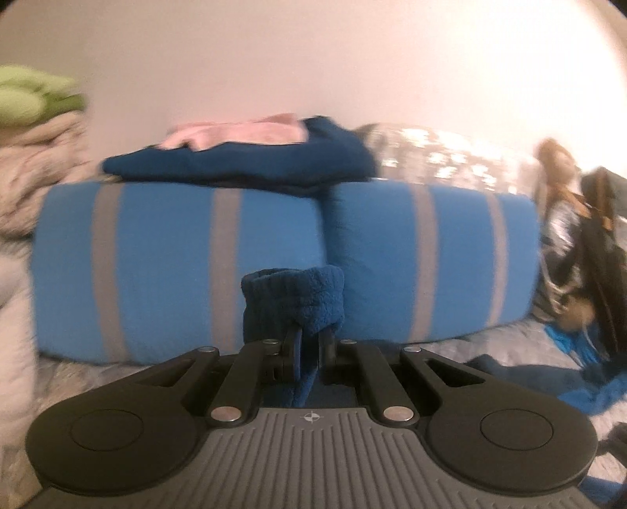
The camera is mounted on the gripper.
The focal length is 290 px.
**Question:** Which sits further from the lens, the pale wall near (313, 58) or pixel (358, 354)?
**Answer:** The pale wall near (313, 58)

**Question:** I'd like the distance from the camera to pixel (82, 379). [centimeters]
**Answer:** About 34.9 cm

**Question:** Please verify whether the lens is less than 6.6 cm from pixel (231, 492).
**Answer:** Yes

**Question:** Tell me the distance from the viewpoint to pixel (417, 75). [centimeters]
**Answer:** About 68.3 cm

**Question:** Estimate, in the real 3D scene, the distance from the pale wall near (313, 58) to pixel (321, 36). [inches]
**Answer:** About 3.1 in

